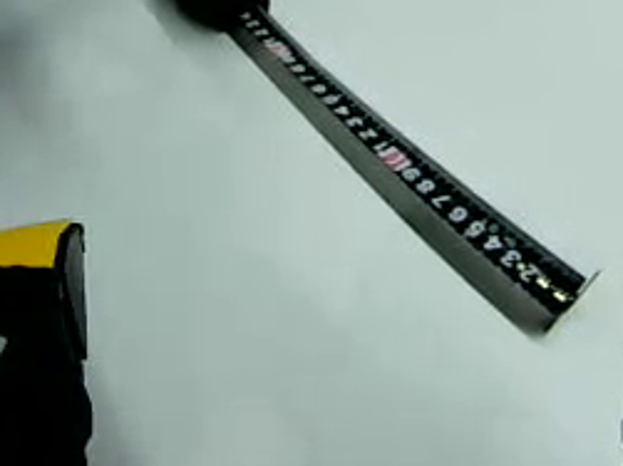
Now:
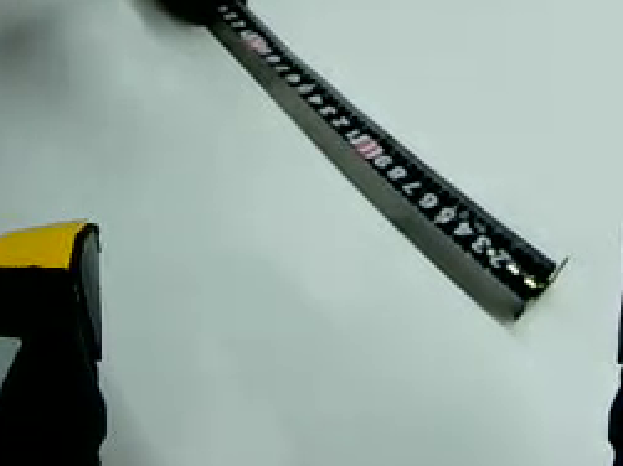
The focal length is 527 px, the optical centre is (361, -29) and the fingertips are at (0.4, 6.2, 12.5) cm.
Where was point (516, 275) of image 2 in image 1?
[546, 288]
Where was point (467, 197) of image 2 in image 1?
[497, 211]
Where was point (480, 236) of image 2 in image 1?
[510, 250]
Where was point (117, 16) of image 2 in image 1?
[135, 20]
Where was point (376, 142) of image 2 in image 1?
[403, 155]
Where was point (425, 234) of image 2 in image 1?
[454, 247]
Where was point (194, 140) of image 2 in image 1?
[215, 148]
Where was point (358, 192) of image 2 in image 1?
[386, 204]
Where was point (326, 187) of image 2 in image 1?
[351, 197]
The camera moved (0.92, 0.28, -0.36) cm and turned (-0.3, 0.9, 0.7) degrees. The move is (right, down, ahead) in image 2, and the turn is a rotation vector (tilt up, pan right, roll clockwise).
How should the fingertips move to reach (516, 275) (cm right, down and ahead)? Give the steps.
In image 1: (546, 288)
Lens distortion: too large to triangulate
Estimated depth ≈ 16.8 cm
Right of the camera ≈ 5.8 cm
Down from the camera ≈ 11.4 cm
Offset = (right, down, depth) − fingertips = (5.8, 11.4, 16.8) − (0.4, 6.2, 12.5) = (5.4, 5.2, 4.3) cm
Would closing now pinch that exact spot? no
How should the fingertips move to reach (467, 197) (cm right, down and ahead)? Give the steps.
In image 1: (497, 211)
Lens distortion: too large to triangulate
Estimated depth ≈ 20.1 cm
Right of the camera ≈ 4.4 cm
Down from the camera ≈ 9.3 cm
Offset = (right, down, depth) − fingertips = (4.4, 9.3, 20.1) − (0.4, 6.2, 12.5) = (4.0, 3.1, 7.6) cm
Would closing now pinch that exact spot? no
